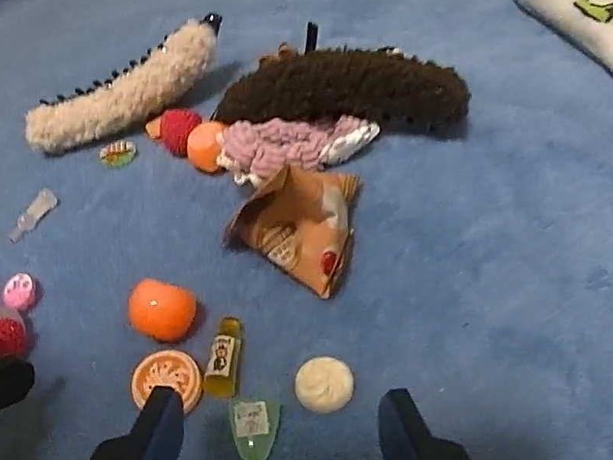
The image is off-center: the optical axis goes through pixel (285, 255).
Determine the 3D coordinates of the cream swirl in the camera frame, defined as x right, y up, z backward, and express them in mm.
[15, -37, -150]
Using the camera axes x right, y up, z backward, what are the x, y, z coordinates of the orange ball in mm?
[-40, -13, -163]
